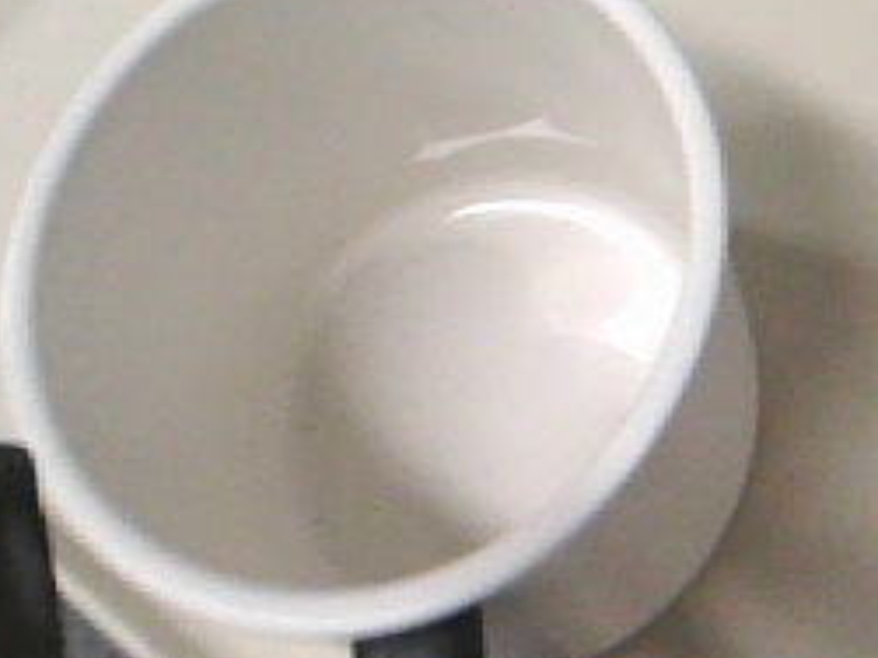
Tell me how wide the mug at (383, 369) is. No need to be exact.
Answer: 83 millimetres
How far does the mug at (383, 369) extend at its longest? No need to be exact.
Answer: 117 millimetres
